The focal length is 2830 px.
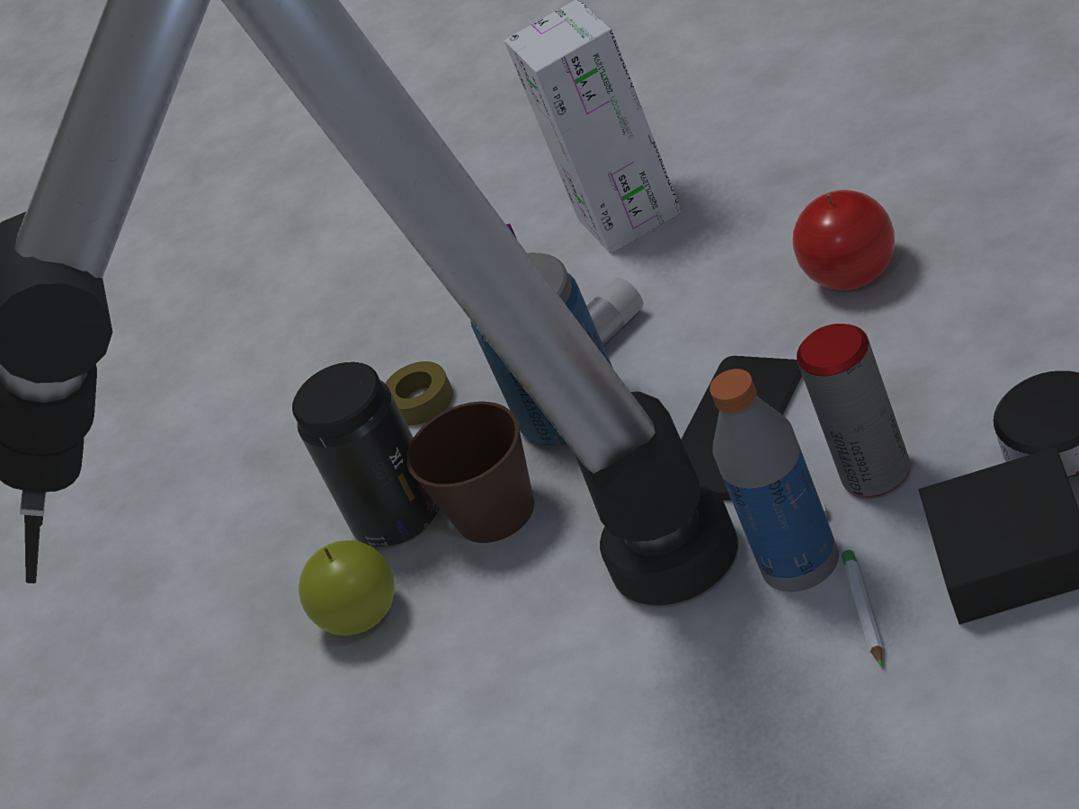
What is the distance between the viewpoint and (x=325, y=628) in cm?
214.2

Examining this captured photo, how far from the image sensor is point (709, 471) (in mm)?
2156

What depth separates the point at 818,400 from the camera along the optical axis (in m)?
2.032

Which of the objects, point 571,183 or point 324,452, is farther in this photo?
point 571,183

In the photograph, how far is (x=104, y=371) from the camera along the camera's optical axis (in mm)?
2520

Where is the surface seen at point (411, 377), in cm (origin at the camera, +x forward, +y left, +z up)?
(234.6, 10.6, 2.3)

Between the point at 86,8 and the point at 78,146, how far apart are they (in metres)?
1.334

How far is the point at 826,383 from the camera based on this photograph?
2012mm

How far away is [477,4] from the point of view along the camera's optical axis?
275.7cm

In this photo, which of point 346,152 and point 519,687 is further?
point 519,687

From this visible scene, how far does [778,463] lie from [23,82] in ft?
4.103

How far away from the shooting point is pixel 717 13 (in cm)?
261.1

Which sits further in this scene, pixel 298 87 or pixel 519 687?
pixel 519 687

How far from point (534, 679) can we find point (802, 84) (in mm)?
681

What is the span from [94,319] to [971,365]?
29.06 inches

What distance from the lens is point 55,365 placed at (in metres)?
1.743

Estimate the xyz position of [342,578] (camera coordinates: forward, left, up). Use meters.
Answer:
(2.122, 0.148, -0.130)

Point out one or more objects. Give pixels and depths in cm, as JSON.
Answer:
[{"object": "jar", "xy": [362, 453], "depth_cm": 215.5}]
